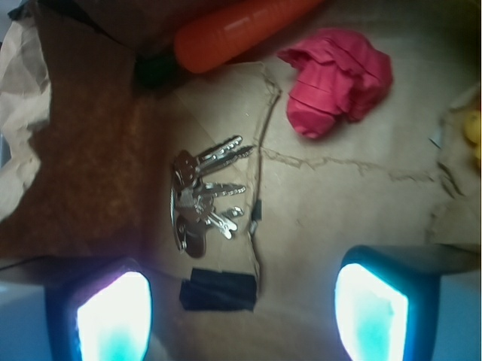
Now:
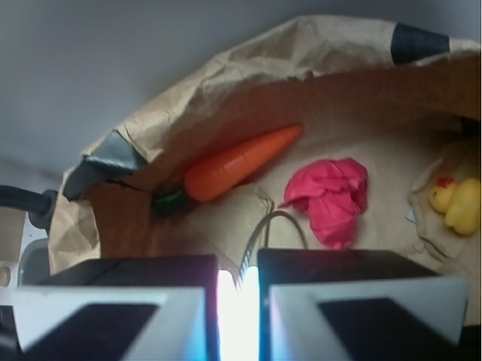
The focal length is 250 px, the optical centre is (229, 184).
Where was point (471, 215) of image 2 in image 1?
out of view
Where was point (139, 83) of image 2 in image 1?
out of view
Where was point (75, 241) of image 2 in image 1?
[20, 78]
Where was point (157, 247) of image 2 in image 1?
[139, 122]
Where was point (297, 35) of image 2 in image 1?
out of view
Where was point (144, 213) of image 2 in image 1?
[126, 77]
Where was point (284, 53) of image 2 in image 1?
out of view
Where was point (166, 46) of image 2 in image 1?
out of view
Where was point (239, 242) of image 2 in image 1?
[231, 130]
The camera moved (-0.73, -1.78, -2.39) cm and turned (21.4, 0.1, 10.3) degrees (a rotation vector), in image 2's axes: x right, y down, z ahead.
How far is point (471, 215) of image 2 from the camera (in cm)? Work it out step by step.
Match in image 1: out of view, so can't triangulate
Estimated depth ~ 12.9 cm
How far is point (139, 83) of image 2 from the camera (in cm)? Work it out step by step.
Match in image 1: out of view, so can't triangulate
Estimated depth ~ 15.5 cm
